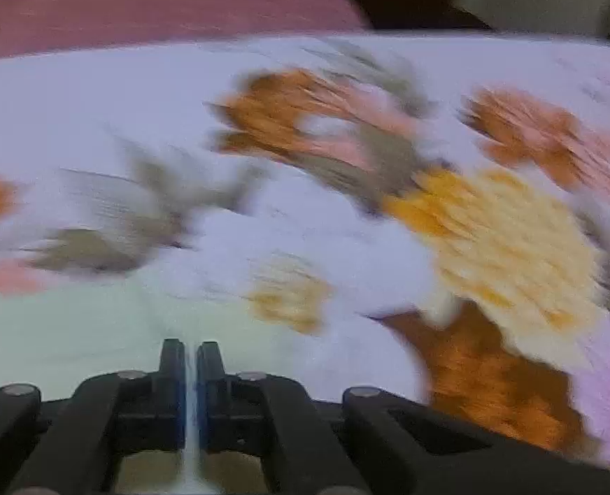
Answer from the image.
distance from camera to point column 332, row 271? 0.218 meters
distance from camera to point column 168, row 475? 0.126 meters
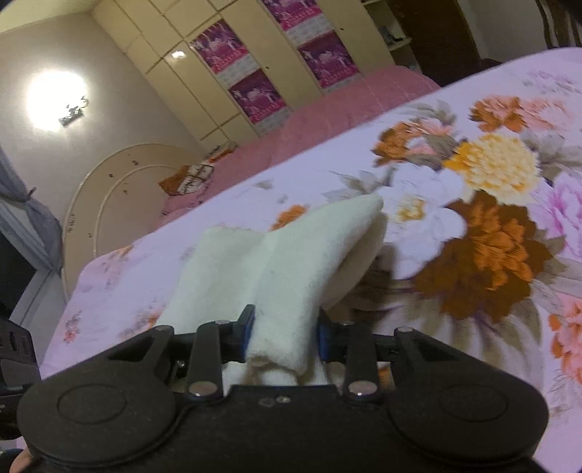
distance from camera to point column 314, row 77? 2.089 meters
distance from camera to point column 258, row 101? 2.299 meters
